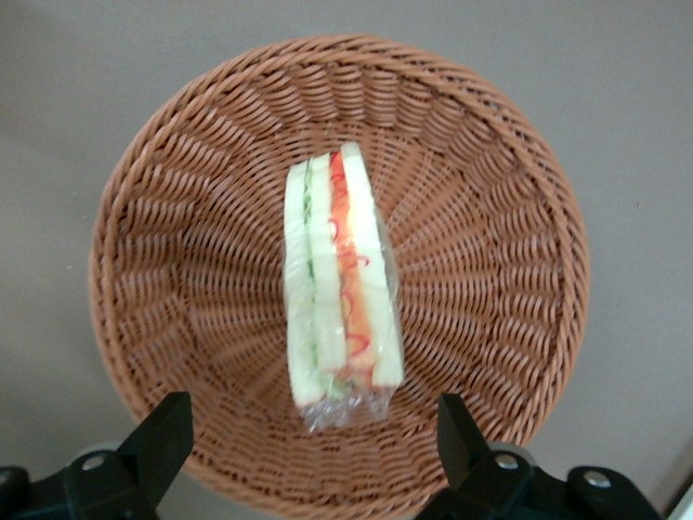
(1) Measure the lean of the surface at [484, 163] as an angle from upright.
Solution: 24°
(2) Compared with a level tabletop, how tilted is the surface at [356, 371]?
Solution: 10°
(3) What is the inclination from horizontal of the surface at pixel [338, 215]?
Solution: 40°
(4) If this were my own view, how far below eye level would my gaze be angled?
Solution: 82°
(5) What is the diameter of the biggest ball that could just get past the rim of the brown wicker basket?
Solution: 27.2 cm
